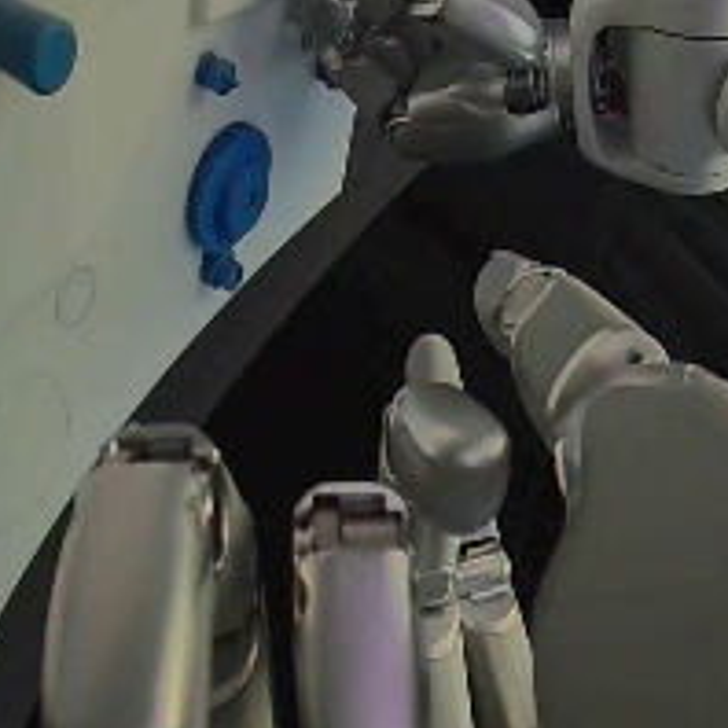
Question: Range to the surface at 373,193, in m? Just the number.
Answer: 0.582

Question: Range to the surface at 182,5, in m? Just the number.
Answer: 0.200

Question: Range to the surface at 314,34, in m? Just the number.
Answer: 0.298

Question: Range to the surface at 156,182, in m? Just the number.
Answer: 0.244

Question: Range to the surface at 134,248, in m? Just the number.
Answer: 0.250

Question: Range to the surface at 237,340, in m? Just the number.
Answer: 0.433

